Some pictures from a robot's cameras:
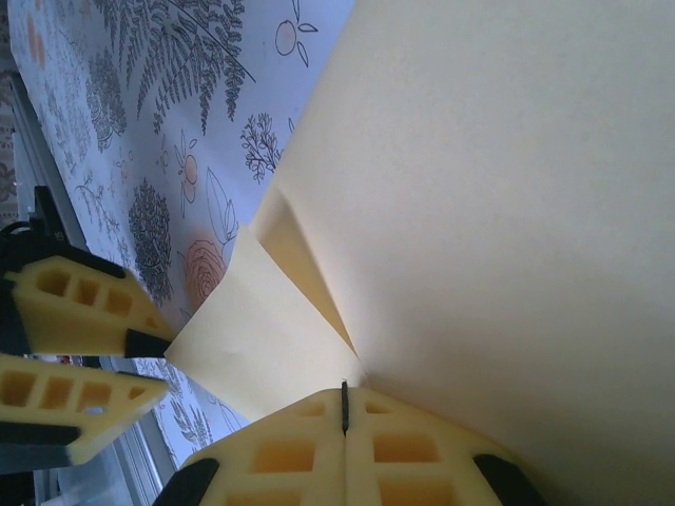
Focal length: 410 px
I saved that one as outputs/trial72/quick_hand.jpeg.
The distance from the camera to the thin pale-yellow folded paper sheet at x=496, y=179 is 0.064 m.
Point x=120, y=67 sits 0.191 m from the camera.
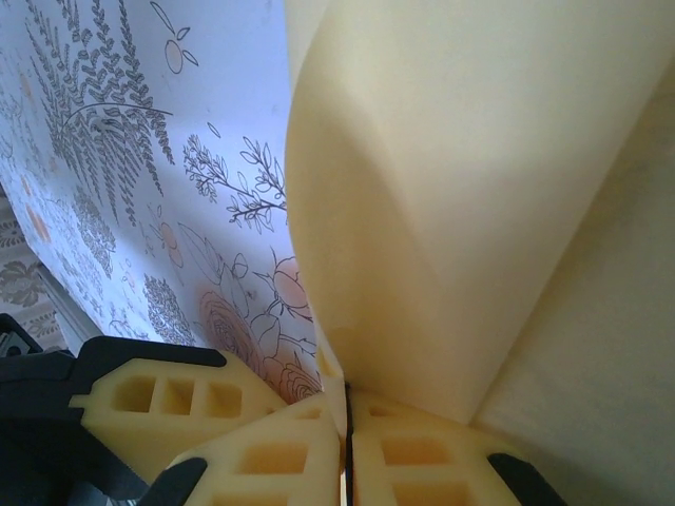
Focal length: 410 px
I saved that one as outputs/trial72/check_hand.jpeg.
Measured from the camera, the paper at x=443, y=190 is 0.058 m away.
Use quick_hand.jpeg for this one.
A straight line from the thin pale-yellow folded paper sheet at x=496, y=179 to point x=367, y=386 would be 0.054 m long.
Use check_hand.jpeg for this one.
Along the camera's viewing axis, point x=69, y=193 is 0.243 m out.
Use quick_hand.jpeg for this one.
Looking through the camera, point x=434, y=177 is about 0.072 m away.
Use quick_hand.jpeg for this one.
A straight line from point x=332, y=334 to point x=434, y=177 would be 0.045 m long.
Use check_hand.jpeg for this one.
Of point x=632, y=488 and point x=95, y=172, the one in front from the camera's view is point x=632, y=488.
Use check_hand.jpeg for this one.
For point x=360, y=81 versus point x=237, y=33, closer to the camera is point x=360, y=81.
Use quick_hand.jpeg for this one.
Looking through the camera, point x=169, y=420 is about 0.205 m away.
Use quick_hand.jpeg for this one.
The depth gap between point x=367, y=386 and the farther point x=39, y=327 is 0.055 m.
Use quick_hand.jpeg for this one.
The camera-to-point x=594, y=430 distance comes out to 0.059 m.
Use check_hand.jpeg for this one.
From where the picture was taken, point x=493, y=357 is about 0.064 m away.
